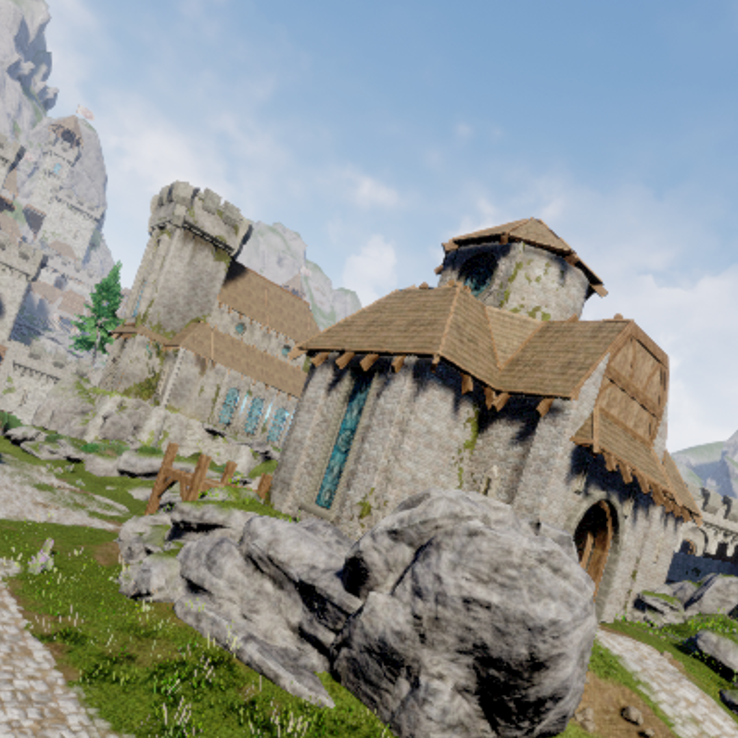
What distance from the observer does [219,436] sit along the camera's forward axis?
176 ft

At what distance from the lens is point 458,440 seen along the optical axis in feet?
61.6

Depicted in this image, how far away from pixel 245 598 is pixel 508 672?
7.34 metres

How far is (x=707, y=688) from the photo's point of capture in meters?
16.2

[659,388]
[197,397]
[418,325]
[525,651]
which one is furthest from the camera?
[197,397]

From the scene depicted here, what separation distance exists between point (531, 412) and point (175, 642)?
477 inches

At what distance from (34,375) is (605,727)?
258 ft

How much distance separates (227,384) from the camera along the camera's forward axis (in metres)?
56.4

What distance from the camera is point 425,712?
11.6m

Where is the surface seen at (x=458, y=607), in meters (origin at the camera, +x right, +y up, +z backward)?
(1.78, -4.74, -11.42)

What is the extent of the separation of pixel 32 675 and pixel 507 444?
1398 cm

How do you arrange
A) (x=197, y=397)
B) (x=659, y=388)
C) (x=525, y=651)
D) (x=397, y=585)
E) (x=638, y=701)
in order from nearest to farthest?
1. (x=525, y=651)
2. (x=397, y=585)
3. (x=638, y=701)
4. (x=659, y=388)
5. (x=197, y=397)

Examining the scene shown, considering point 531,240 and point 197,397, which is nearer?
point 531,240

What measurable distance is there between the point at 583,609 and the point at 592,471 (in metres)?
7.83

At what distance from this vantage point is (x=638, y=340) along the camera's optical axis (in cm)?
1937

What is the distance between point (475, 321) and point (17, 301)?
77.1 meters

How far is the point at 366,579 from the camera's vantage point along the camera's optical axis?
13287 millimetres

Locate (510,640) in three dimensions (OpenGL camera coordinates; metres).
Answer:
(2.76, -5.30, -11.19)

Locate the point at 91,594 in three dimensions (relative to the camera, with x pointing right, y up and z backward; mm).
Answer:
(-8387, -6790, -16640)

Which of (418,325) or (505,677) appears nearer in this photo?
(505,677)

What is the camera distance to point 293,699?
12.6m

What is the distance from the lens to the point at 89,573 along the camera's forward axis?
18.8 meters

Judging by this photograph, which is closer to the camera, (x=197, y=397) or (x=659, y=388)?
(x=659, y=388)
